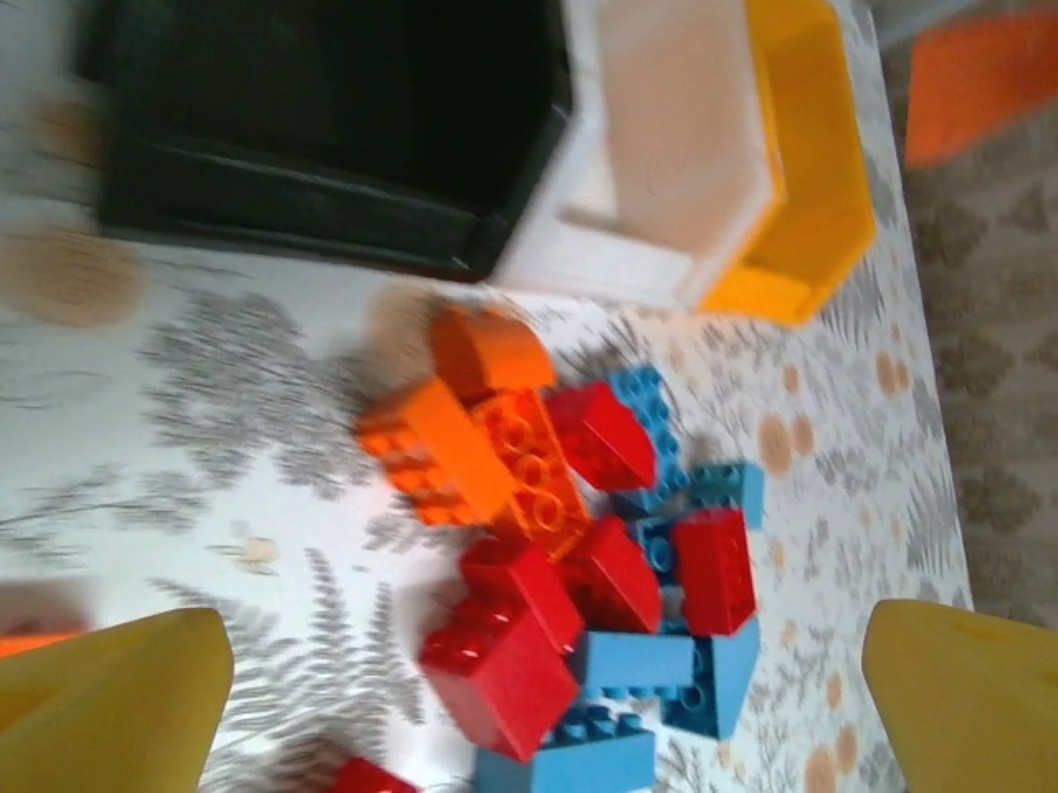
Of the two, the stray orange brick at <438, 461> and the red lego at <714, 574>, the one nearest the camera is the stray orange brick.
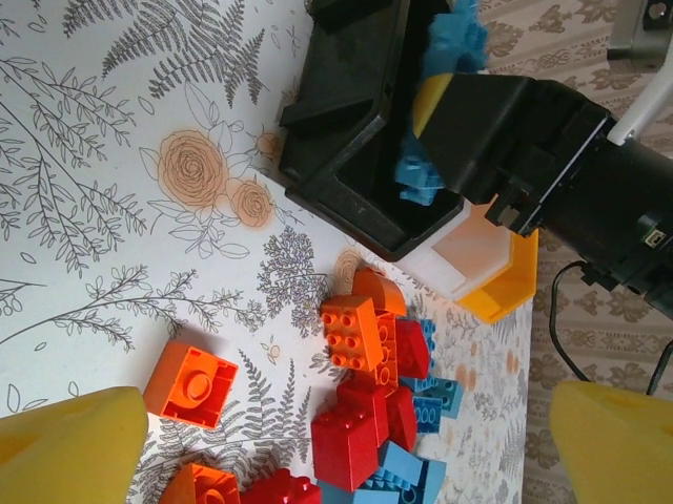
Of the two, the red lego at <344, 431> and the stray orange brick at <187, 387>, the one nearest the camera is the stray orange brick.
